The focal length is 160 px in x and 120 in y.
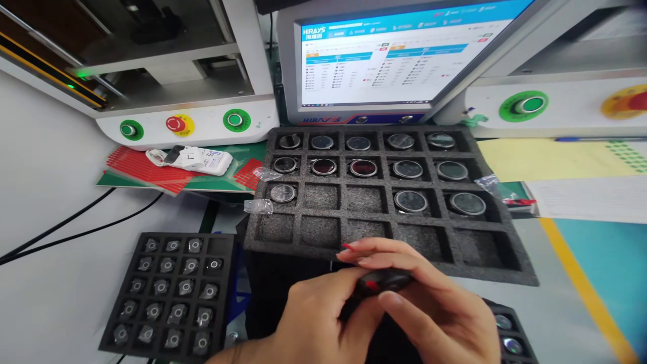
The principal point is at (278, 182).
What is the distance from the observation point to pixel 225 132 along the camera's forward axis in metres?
0.349

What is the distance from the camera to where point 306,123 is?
1.154 feet

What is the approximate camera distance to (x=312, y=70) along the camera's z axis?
0.793 ft

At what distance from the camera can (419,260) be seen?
4.84 inches

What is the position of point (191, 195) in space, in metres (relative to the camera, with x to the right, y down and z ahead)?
(-0.404, 0.083, 0.750)

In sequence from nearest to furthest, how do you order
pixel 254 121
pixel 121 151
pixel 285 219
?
pixel 285 219 → pixel 254 121 → pixel 121 151

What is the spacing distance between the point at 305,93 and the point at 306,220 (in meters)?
0.289

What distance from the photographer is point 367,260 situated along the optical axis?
0.417 ft

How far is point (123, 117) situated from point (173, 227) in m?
0.560

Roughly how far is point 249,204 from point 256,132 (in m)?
0.203

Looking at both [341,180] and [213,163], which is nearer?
[341,180]

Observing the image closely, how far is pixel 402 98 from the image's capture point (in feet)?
0.901

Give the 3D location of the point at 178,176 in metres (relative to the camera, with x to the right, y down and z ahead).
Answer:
(-0.229, -0.018, 0.372)

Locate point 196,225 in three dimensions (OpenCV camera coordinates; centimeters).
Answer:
(-42.5, 29.6, 83.5)

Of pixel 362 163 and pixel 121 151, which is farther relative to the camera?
pixel 121 151

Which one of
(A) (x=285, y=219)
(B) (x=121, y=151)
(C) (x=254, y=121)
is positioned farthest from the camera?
(B) (x=121, y=151)

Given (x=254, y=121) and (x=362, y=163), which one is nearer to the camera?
(x=362, y=163)

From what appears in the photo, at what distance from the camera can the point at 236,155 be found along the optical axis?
0.369 meters

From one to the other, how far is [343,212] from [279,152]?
182 mm

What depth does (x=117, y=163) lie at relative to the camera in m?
0.413

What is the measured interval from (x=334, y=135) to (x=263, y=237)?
0.285m

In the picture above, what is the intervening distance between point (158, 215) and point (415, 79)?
0.840 meters

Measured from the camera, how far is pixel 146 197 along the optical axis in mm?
545
